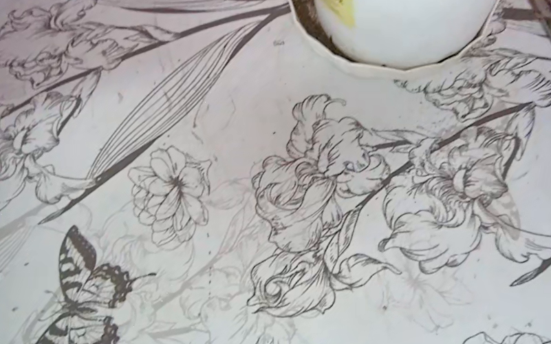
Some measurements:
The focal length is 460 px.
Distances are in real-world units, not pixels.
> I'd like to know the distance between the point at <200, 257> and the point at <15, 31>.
23.1 centimetres
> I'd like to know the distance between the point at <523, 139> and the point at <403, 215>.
10.0 centimetres
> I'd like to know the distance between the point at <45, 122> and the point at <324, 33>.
21.1 centimetres
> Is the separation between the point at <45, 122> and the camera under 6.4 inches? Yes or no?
No
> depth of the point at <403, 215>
29.7 centimetres
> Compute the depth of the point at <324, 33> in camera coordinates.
34.4 centimetres
